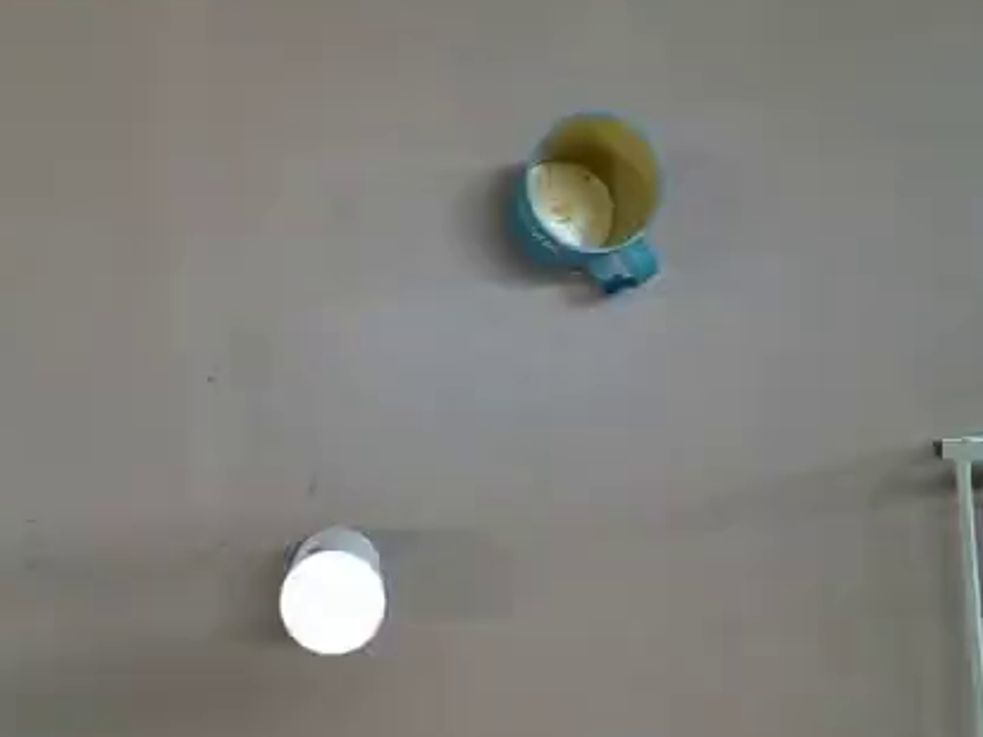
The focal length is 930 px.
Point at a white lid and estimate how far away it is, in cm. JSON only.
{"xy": [332, 592], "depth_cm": 50.8}
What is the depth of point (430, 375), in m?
0.618
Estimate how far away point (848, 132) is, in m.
0.625
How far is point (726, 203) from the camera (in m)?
0.623
